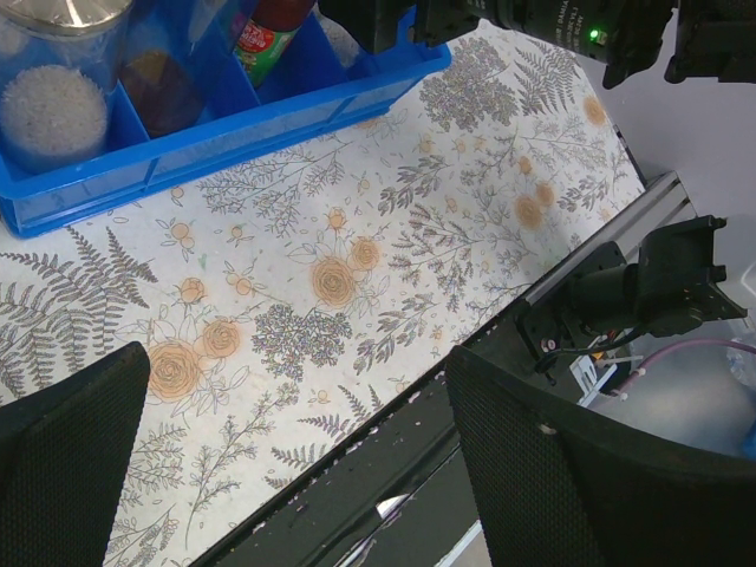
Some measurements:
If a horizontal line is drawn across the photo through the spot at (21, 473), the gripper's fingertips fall above it.
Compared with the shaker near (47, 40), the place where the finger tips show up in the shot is lower.
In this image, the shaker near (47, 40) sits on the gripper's left.
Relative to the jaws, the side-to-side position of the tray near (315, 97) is 8 millimeters right.
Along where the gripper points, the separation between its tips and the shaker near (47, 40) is 129 millimeters.
